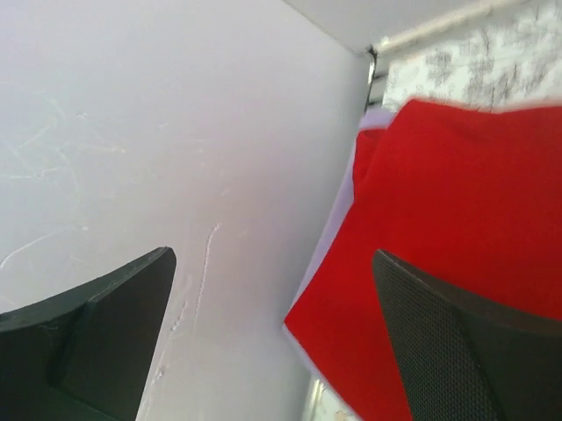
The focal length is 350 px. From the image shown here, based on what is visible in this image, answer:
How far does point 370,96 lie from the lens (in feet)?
1.092

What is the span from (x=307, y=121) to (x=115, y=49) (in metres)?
0.172

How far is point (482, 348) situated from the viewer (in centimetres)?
7.0

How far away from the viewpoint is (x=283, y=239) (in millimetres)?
316

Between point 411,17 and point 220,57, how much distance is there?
0.169 metres

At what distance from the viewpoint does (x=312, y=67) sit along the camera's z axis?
1.082ft

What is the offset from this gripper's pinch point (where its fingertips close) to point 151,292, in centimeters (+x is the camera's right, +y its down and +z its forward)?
(-4.3, 1.0, -2.6)

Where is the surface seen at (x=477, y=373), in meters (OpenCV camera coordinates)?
(0.043, 0.034, 0.072)

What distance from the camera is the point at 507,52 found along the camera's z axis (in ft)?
0.757

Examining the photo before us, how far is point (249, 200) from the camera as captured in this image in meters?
0.295

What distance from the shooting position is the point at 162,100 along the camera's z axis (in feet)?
0.823

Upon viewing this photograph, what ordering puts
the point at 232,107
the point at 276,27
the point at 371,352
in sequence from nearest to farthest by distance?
the point at 371,352, the point at 232,107, the point at 276,27

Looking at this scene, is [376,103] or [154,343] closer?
[154,343]

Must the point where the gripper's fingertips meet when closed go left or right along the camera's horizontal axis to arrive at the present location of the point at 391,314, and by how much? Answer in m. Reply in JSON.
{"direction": "right", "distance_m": 0.044}

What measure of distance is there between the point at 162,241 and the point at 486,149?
0.222 m

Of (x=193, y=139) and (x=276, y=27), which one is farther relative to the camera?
(x=276, y=27)

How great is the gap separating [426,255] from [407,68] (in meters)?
0.176

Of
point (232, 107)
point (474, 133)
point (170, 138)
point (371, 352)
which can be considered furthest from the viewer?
point (232, 107)

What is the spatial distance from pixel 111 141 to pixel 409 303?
213 millimetres

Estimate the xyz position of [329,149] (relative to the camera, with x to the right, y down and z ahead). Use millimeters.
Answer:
(56, -64, 345)

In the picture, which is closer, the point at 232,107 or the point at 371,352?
the point at 371,352

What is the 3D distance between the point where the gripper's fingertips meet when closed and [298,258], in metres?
0.180

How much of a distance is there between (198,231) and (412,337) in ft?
0.640

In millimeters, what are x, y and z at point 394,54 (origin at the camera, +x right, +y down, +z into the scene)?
(112, -147, 316)

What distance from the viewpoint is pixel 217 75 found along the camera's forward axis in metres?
0.275

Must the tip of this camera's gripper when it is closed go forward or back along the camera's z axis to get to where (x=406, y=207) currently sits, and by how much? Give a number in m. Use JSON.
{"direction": "forward", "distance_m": 0.083}

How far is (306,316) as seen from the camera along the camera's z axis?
277mm
